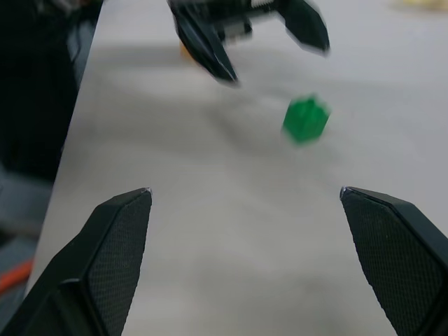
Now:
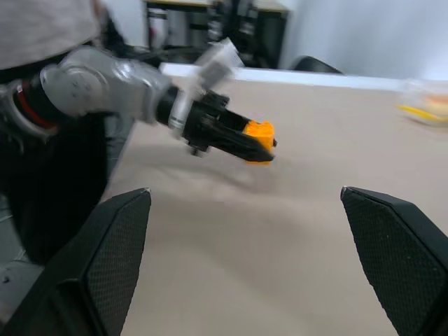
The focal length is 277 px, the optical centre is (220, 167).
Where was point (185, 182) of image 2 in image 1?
[157, 83]
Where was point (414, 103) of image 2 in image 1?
out of view
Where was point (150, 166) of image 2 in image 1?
[118, 70]
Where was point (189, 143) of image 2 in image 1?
moved
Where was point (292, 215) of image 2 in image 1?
[264, 105]
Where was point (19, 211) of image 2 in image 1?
out of view
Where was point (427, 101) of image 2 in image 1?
out of view
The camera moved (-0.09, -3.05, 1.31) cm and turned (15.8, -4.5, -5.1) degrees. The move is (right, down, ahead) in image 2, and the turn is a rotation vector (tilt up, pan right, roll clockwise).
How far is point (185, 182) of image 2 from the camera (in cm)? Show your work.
In image 1: (157, 83)
Lens distortion: small
With the camera's turn undone = (157, 83) rotated by (-15.8, 4.5, 5.1) degrees = (186, 158)
Shift in y = 158 − 182 = -24 px
Pixels from centre = 158 − 167 = -9 px
Depth = (focal length × move down − pixels from centre × move ahead) / shift = (277 × (-3.05) − (-9) × 1.31) / (-24) = (-844.85 − (-11.79)) / (-24) = -833.06 / (-24) = 34.7 cm
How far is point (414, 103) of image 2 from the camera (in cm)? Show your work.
In image 1: out of view, so can't triangulate
Estimated depth ≈ 57.3 cm
